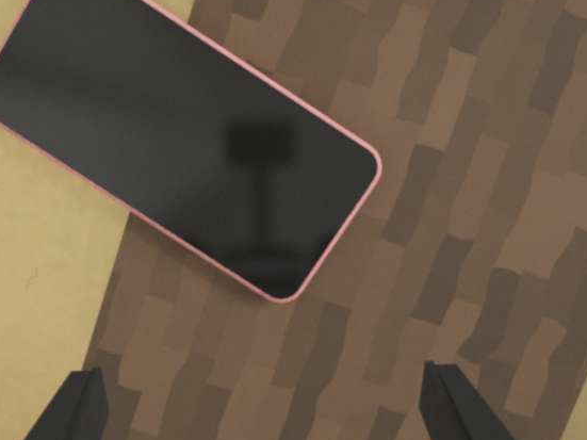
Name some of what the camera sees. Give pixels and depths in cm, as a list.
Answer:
- phone [176, 128]: 21.4 cm

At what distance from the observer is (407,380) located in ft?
0.799

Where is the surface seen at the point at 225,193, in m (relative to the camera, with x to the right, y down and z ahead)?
(-0.028, -0.011, 0.219)

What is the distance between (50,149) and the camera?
0.696 ft

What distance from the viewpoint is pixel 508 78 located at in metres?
0.228

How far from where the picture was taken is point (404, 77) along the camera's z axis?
0.226 m

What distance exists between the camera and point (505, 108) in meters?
0.230

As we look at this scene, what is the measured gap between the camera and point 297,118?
0.712ft

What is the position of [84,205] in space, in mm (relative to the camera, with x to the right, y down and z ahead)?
(-90, -6, 225)

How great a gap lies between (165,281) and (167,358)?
35mm

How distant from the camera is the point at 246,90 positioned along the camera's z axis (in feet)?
0.702

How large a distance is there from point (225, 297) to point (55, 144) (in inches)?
3.76

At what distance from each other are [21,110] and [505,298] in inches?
8.53

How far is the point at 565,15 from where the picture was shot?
226 mm

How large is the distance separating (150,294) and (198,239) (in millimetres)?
35
